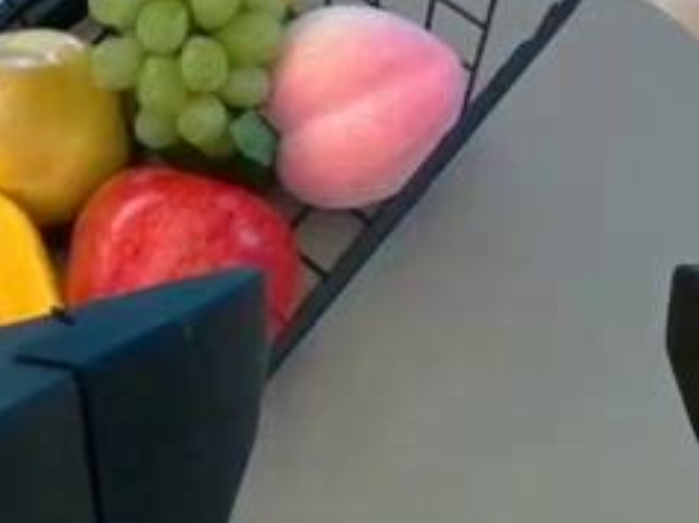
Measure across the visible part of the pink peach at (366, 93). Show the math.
Actual size ≈ 7.4 cm
Opposite edges: (348, 208), (380, 11)
Apparent size = sqrt((380 - 348)^2 + (208 - 11)^2) = 200 px
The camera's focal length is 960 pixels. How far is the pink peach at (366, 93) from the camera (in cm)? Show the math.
Distance from the camera = focal length * actual size / apparent size = 960 * 7.4 / 200 = 35.5 cm
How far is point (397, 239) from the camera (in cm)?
39.4
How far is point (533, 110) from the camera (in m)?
0.418
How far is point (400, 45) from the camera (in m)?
0.349
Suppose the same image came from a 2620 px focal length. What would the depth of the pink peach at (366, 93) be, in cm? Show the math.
Distance from the camera = focal length * actual size / apparent size = 2620 * 7.4 / 200 = 96.9 cm
